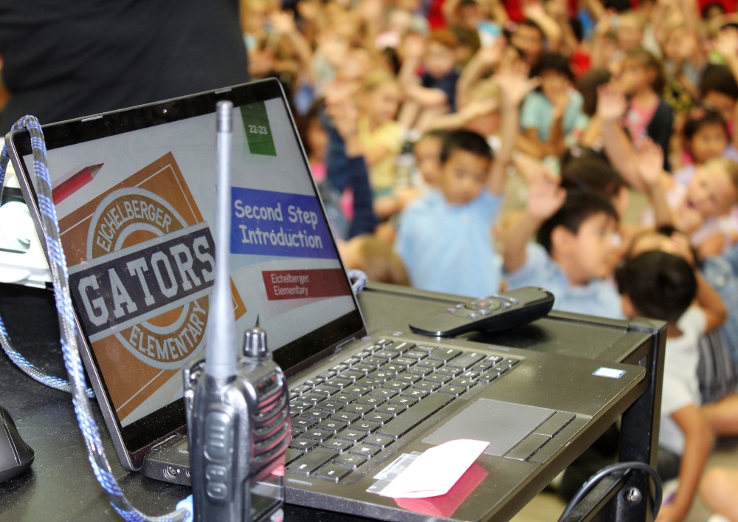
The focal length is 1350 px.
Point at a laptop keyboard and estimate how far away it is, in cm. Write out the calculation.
Location: (377, 402)
Endpoints: (288, 449), (514, 358)
Span in pixels = √((514 − 288)² + (449 − 358)²) = 244 px
Real span ≈ 18.6 cm
Depth = focal length × real span ÷ span in pixels = 1350 × 18.6 ÷ 244 = 102.9 cm
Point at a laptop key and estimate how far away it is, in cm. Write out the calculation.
Location: (415, 415)
Endpoints: (380, 434), (452, 395)
Span in pixels = √((452 − 380)² + (434 − 395)²) = 82 px
Real span ≈ 6.1 cm
Depth = focal length × real span ÷ span in pixels = 1350 × 6.1 ÷ 82 = 100.4 cm
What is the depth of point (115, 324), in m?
0.986
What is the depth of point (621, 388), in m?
1.053
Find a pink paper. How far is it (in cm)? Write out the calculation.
Location: (435, 469)
Endpoints: (385, 496), (486, 441)
Span in pixels = √((486 − 385)² + (496 − 441)²) = 115 px
Real span ≈ 7.7 cm
Depth = focal length × real span ÷ span in pixels = 1350 × 7.7 ÷ 115 = 90.4 cm
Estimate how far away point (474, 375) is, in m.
1.084
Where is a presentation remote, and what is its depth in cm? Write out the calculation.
Location: (486, 313)
Endpoints: (411, 329), (553, 300)
Span in pixels = √((553 − 411)² + (329 − 300)²) = 145 px
Real span ≈ 13.1 cm
Depth = focal length × real span ÷ span in pixels = 1350 × 13.1 ÷ 145 = 122.0 cm
